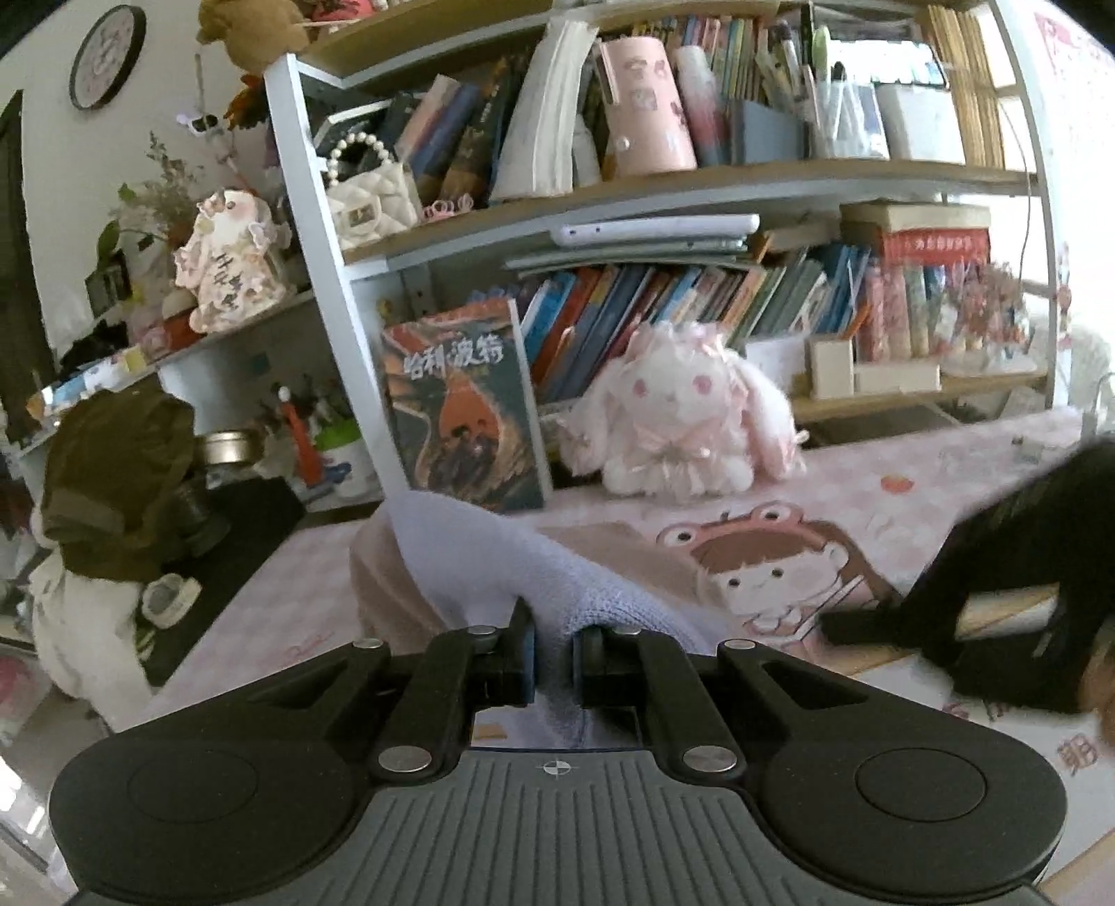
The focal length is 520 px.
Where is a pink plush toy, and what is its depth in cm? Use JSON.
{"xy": [679, 417], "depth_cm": 48.3}
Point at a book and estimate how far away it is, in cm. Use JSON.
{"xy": [458, 385], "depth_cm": 54.6}
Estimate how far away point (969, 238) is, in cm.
48.8
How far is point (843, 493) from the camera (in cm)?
45.6
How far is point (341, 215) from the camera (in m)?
0.502
